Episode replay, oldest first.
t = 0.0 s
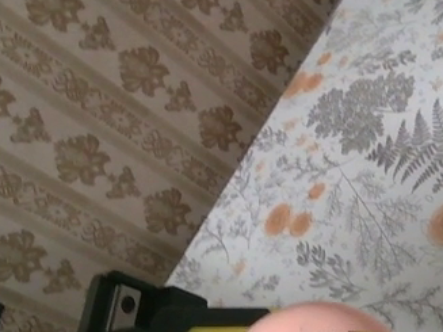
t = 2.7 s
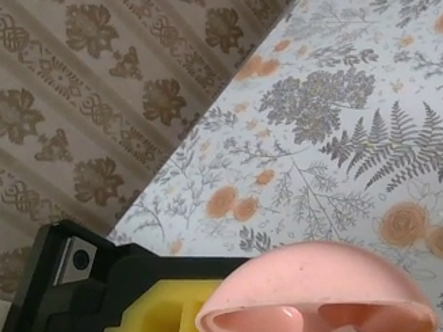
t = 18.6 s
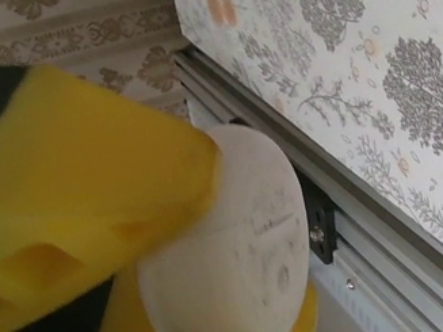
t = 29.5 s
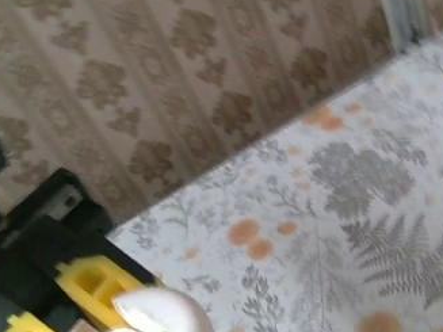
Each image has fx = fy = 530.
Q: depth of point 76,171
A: Approximately 77.0 cm.
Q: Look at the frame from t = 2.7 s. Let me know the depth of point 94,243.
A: Close to 16.8 cm.
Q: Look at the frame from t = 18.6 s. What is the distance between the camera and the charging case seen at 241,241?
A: 9.4 cm, roughly.
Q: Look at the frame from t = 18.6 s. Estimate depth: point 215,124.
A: Close to 67.9 cm.
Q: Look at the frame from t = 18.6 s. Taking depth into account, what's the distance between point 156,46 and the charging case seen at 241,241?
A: Best guess: 68.5 cm.
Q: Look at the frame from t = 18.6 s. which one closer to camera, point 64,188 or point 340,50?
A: Pretty sure it's point 64,188.
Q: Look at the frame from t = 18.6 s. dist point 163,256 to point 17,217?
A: Around 2.4 cm, point to point.
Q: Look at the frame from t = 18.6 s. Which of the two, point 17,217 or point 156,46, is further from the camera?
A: My answer is point 156,46.
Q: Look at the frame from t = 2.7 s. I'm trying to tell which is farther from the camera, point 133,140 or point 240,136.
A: Point 133,140 is deeper.
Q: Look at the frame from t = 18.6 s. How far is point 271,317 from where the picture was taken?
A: That's 9.9 cm.
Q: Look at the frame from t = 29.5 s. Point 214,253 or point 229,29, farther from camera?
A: I think point 229,29.
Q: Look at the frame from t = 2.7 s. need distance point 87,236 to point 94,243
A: Roughly 0.3 cm.
